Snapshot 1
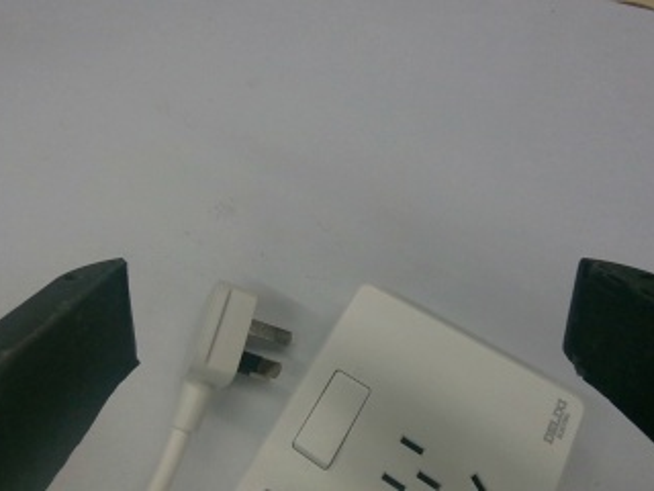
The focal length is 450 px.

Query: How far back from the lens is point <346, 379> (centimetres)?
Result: 15.3
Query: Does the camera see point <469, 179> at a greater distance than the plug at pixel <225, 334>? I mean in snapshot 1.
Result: yep
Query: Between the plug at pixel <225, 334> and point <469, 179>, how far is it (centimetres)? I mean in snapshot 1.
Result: 13.5
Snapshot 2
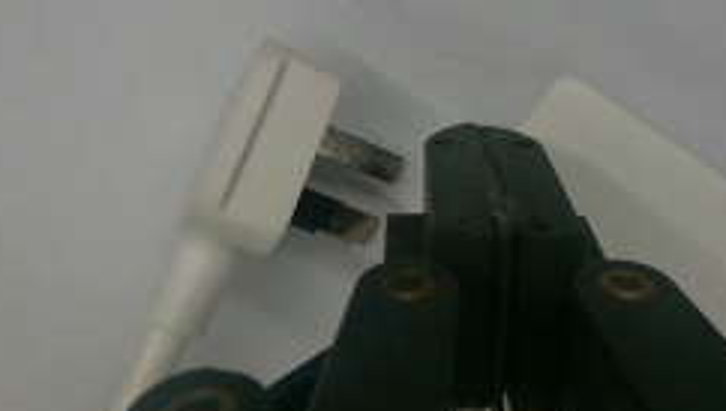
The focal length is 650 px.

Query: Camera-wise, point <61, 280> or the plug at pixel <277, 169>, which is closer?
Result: plug at pixel <277, 169>
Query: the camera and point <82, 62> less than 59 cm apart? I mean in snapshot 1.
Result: yep
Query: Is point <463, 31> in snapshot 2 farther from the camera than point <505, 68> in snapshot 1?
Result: nope
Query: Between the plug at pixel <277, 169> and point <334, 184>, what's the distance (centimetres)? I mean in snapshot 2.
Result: 3.2
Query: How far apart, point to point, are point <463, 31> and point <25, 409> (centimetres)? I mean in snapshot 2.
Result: 12.0
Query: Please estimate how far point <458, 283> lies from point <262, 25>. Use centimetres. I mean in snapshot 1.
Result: 19.4
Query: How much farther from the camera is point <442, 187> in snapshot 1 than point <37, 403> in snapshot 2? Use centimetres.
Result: 7.1
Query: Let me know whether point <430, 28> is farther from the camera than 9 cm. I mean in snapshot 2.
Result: yep
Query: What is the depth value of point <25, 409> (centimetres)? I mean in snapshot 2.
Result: 14.3
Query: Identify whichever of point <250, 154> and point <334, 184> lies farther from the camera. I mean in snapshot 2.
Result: point <334, 184>
